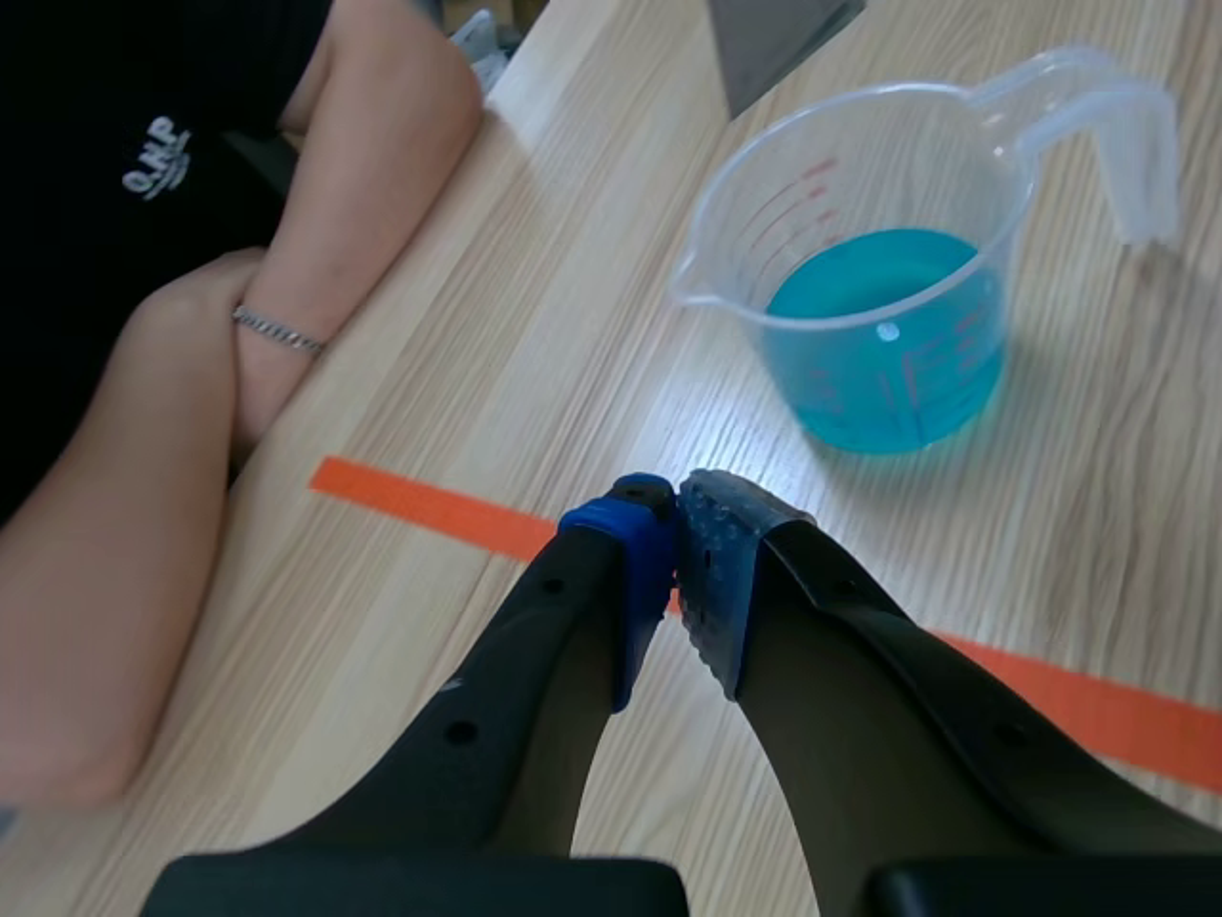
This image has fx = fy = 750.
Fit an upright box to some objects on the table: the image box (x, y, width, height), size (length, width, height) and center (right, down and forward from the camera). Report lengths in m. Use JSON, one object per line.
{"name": "clear plastic measuring cup", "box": [670, 48, 508, 405], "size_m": [0.127, 0.085, 0.084], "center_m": [0.101, -0.053, 0.232]}

